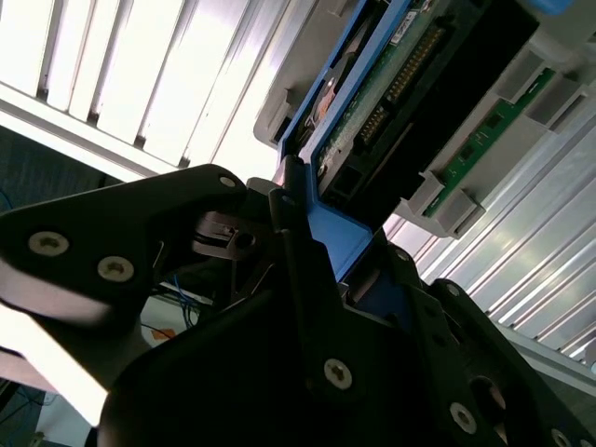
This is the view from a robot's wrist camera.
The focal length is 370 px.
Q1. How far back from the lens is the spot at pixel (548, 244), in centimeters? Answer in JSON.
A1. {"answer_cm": 36.0}

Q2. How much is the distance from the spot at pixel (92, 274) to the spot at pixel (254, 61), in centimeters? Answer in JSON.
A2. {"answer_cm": 24.7}

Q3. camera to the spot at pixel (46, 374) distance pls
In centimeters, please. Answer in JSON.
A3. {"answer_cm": 6.7}

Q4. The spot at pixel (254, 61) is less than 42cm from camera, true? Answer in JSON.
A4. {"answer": true}

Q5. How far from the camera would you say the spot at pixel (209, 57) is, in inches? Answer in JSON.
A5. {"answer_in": 10.8}

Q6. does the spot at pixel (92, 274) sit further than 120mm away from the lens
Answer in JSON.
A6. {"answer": false}

